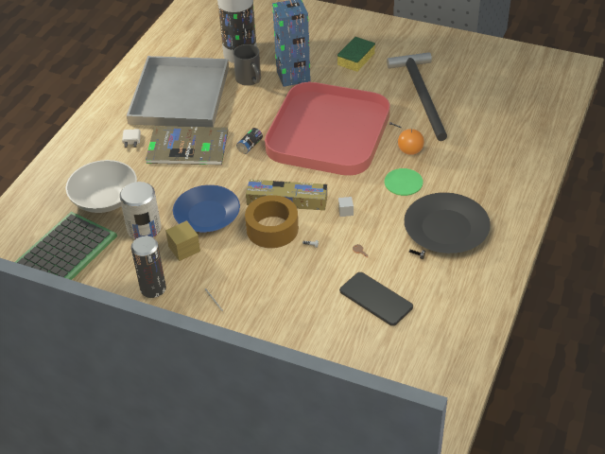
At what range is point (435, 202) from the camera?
7.263 ft

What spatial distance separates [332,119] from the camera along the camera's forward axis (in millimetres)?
2436

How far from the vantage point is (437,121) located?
2.384 m

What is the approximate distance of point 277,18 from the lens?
241.5cm

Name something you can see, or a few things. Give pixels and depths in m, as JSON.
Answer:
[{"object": "can", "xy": [148, 267], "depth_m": 1.992}, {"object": "plate", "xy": [206, 207], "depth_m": 2.237}]

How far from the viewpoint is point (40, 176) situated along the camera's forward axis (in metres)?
2.332

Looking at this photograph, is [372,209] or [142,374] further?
[372,209]

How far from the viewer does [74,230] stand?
2182 millimetres

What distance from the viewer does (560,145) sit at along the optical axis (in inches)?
92.52

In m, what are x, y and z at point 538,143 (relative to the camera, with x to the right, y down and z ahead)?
(0.547, -0.194, 2.357)

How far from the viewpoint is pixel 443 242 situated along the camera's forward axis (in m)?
2.139

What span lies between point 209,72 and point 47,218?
605mm

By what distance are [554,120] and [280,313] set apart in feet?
2.831

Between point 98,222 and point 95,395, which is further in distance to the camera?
point 98,222

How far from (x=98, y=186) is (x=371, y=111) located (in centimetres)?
67.3

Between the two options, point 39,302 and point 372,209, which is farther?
point 372,209

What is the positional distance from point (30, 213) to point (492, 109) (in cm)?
110.9

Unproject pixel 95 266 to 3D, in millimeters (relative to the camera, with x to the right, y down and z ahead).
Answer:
(-433, 82, 2129)
